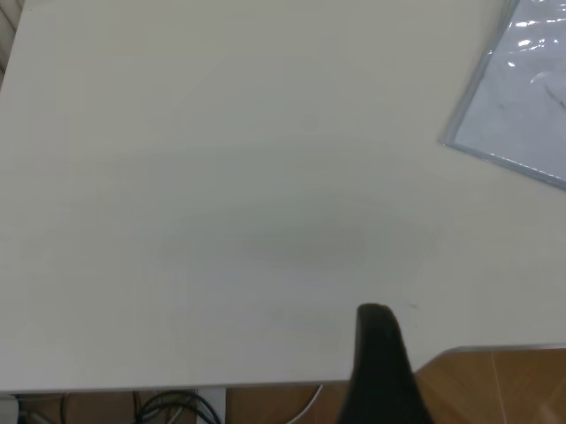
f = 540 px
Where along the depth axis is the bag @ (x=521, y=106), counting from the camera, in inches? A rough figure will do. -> 22
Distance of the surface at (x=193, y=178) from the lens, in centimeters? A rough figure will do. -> 53
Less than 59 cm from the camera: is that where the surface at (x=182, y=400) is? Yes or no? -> No.
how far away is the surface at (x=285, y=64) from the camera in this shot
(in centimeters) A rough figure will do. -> 59
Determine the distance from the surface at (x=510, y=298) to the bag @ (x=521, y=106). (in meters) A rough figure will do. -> 0.21
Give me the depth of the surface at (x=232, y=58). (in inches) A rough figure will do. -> 23
